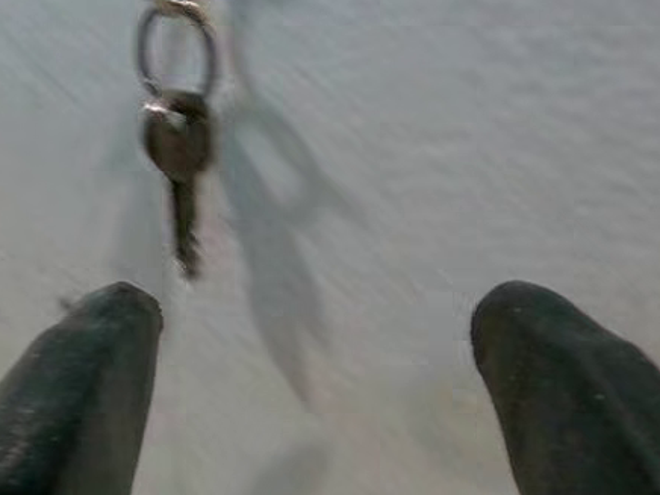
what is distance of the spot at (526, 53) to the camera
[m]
approx. 0.117 meters

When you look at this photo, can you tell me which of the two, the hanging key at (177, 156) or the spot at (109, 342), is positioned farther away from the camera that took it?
the hanging key at (177, 156)

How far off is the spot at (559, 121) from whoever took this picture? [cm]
approx. 11.8 centimeters

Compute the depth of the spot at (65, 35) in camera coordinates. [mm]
approx. 165 millimeters

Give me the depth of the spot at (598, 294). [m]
approx. 0.121 meters

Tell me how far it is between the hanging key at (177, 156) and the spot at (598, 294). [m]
approx. 0.100 meters

